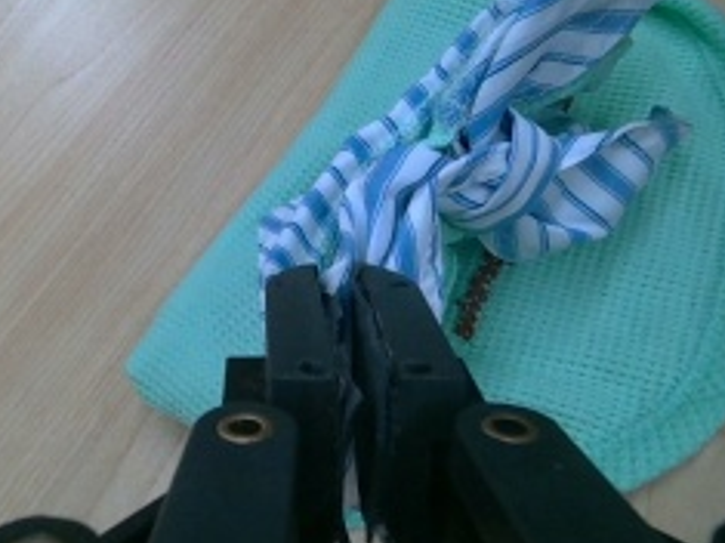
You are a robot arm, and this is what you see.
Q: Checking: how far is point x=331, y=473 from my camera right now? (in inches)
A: roughly 3 in
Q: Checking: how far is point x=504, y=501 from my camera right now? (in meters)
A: roughly 0.06 m
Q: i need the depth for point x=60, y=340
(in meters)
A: roughly 0.18 m
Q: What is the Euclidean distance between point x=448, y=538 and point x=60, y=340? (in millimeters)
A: roughly 147 mm
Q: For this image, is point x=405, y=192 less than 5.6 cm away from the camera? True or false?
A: false
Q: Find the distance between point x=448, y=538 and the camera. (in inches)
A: roughly 3 in
